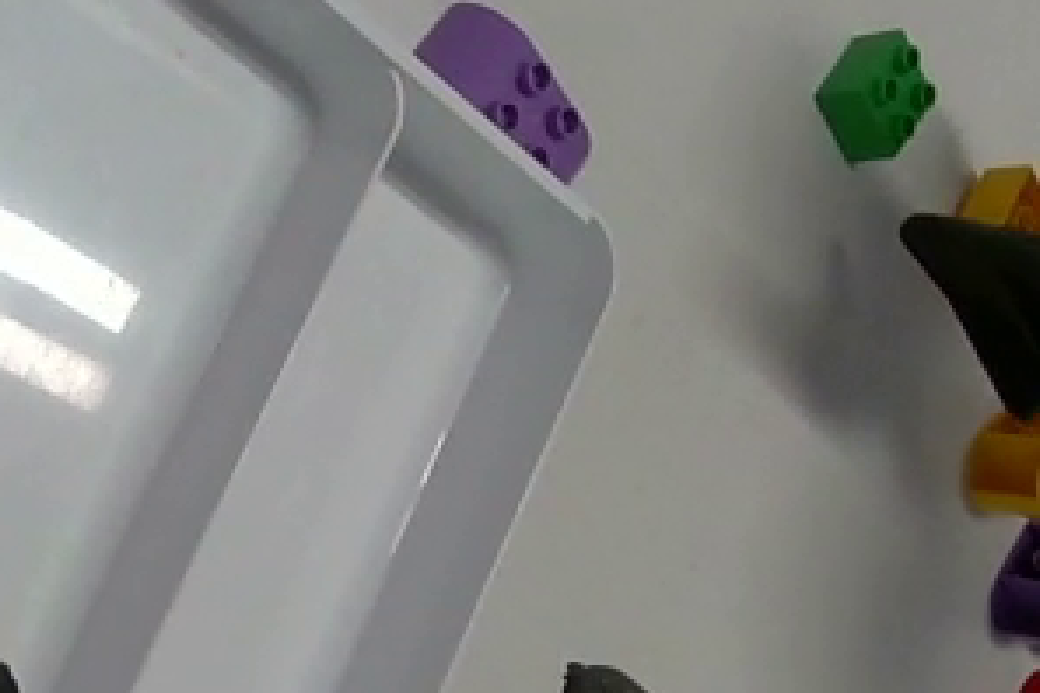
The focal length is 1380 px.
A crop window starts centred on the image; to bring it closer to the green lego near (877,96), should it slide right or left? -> right
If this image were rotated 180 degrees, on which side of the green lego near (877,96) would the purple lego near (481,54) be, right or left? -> right
